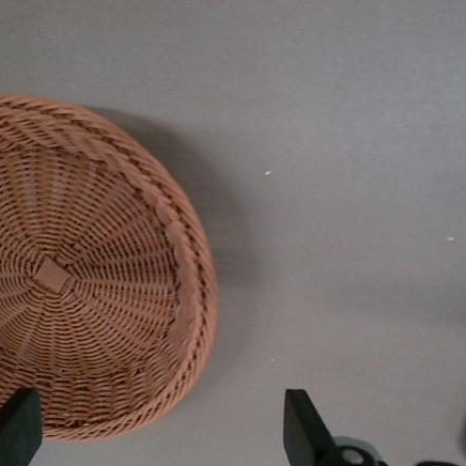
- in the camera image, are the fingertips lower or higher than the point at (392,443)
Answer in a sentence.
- The fingertips are higher in the camera image.
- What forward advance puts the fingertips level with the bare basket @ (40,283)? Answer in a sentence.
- Along where the gripper points, the separation between its tips and the bare basket is 8.2 inches.
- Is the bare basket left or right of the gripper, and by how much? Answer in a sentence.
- The left-right offset of the bare basket with respect to the end effector is 5.0 inches left.
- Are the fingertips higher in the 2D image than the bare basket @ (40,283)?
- No.
